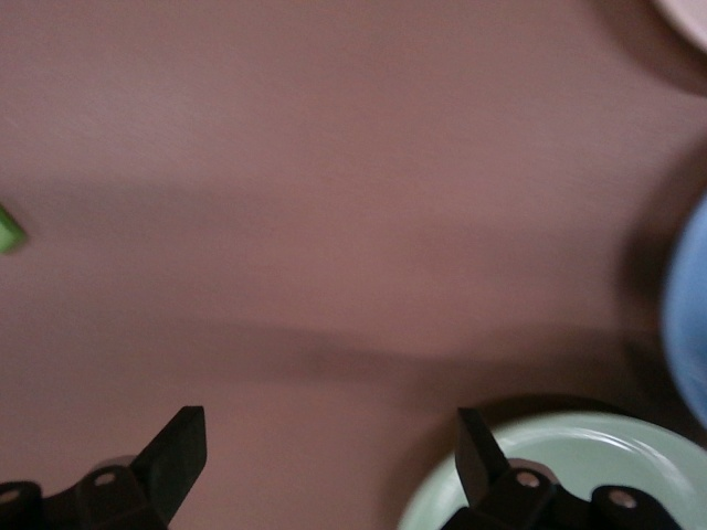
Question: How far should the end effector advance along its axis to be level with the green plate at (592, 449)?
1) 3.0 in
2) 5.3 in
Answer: 1

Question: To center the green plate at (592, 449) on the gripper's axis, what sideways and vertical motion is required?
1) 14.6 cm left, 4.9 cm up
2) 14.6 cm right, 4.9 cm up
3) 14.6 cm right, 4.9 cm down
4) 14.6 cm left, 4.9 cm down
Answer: 3

